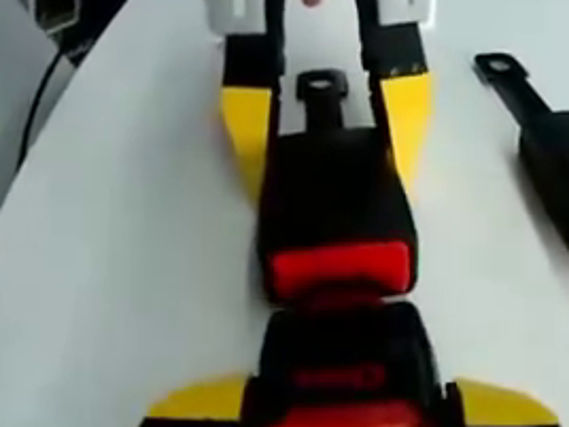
**what's the real distance the surface at x=107, y=253 to the surface at x=270, y=98
In inches, please. Round it.**
4 inches

**Depth to the surface at x=85, y=179, please. In inches, please. Round it.**
9 inches

**The surface at x=444, y=60 farther than the surface at x=270, y=98 by in inches? Round it.**
3 inches

**Quick check: how far is the surface at x=444, y=60 from the surface at x=451, y=171 in inches? Round it.**
4 inches

**Quick one: depth of the surface at x=107, y=253 in inches? Round it.**
7 inches

**Kindly provide the distance between the surface at x=85, y=179 and the surface at x=20, y=402. In inches, please. Round it.**
5 inches

**Depth reading at the surface at x=88, y=173 in inches? Round it.**
9 inches

